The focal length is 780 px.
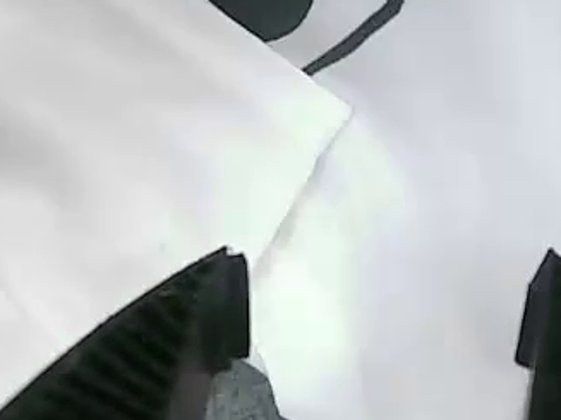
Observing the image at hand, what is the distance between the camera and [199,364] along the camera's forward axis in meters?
0.12

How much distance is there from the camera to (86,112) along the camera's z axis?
20.6 centimetres

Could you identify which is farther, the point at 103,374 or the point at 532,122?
the point at 532,122

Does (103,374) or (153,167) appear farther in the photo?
(153,167)

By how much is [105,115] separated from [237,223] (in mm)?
46

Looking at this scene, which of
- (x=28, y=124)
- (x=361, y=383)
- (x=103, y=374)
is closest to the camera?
(x=103, y=374)

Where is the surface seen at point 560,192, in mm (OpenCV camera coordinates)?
(80, -5, 223)

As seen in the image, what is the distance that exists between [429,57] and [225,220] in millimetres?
72

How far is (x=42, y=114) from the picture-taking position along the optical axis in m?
0.20

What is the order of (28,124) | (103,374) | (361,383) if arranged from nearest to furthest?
1. (103,374)
2. (28,124)
3. (361,383)

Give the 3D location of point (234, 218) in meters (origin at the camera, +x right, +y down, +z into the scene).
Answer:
(-0.013, 0.002, 0.216)

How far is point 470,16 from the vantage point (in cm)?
20.6

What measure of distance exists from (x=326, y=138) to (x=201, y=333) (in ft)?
0.35

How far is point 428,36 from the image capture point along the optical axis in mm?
208

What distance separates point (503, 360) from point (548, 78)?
86mm

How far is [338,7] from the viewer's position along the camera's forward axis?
0.20 meters

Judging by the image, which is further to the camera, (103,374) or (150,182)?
(150,182)

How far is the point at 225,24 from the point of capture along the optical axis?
20.2cm

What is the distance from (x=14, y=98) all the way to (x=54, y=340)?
6.8 cm

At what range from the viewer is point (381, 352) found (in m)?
0.23

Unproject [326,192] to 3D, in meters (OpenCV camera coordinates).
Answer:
(0.013, -0.005, 0.219)

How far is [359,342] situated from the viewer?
23.3 centimetres
